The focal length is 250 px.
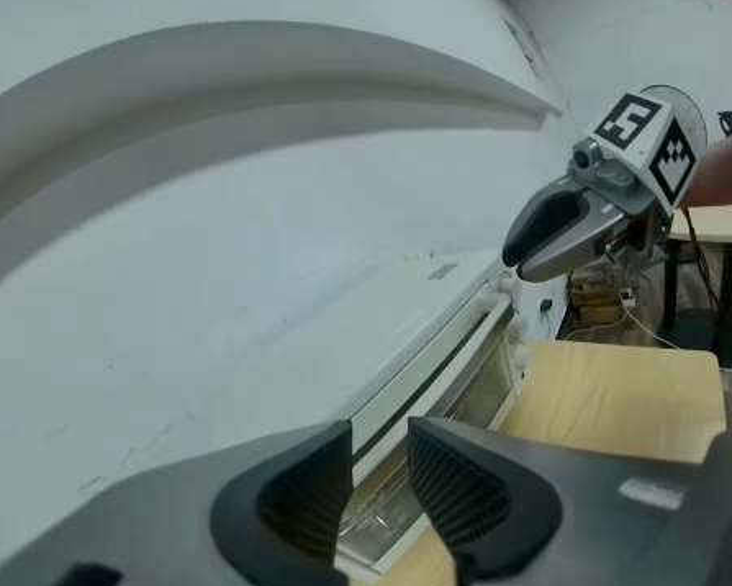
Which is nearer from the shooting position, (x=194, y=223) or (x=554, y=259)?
(x=554, y=259)

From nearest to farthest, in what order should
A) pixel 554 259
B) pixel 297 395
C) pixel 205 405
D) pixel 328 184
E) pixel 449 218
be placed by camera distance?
pixel 554 259, pixel 297 395, pixel 205 405, pixel 328 184, pixel 449 218

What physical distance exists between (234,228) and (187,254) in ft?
0.290

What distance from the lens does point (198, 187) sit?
1.149ft

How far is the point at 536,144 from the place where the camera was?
4.358 feet

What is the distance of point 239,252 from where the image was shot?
0.388 metres

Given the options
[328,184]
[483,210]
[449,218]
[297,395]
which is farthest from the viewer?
[483,210]

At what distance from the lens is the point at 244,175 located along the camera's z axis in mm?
393

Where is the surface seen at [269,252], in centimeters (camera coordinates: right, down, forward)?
(-16.9, -7.1, 41.7)

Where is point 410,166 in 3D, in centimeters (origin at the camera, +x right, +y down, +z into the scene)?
(11.8, -34.4, 62.3)

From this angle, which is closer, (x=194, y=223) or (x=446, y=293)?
(x=446, y=293)

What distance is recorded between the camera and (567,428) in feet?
0.930

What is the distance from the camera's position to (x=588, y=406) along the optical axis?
0.290 m

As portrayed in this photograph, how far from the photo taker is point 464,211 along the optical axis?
753 mm

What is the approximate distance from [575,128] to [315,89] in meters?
2.635

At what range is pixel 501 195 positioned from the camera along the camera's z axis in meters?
0.928

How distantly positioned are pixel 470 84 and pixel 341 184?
2.478 ft

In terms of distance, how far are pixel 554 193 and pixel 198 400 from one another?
0.547 metres

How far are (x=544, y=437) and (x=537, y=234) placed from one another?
0.307 meters

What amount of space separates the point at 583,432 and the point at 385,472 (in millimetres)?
341

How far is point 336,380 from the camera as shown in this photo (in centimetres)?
21.0

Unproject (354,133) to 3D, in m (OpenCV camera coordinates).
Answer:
(-0.028, -0.376, 0.527)

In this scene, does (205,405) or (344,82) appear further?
(344,82)
